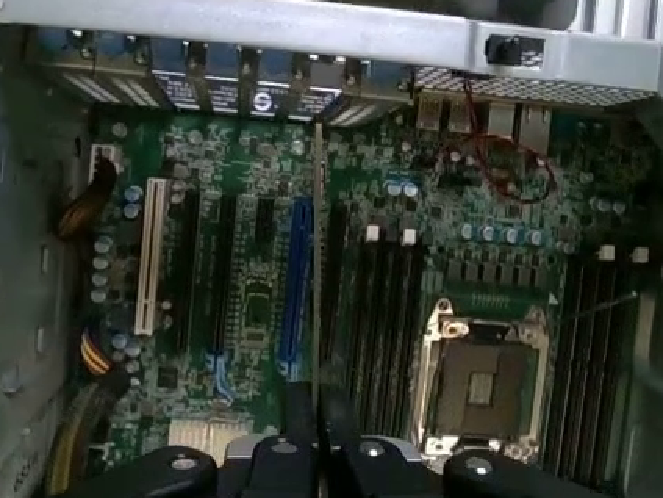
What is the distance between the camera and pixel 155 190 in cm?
32.7

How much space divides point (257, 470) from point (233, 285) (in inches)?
9.94

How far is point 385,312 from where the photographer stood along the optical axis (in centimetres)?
36.2

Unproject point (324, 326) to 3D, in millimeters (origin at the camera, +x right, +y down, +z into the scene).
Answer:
(-5, 44, 358)

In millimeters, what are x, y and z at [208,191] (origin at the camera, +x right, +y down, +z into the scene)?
(-69, -32, 342)

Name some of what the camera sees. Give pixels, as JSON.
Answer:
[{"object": "ram", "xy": [318, 252]}]

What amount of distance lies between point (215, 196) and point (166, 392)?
116 mm

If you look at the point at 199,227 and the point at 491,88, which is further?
the point at 199,227

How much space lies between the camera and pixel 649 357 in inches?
15.22

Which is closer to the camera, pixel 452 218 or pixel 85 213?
pixel 85 213

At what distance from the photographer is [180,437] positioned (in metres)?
0.342

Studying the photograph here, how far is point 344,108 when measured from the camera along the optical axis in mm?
275

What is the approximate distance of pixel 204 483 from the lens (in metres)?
0.098

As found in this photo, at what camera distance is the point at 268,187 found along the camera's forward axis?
1.141ft

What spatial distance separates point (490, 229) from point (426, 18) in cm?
18.4

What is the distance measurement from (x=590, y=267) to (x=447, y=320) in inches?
3.57

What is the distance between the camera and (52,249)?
0.290 metres

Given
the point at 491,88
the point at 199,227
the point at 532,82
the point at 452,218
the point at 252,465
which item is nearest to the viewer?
the point at 252,465
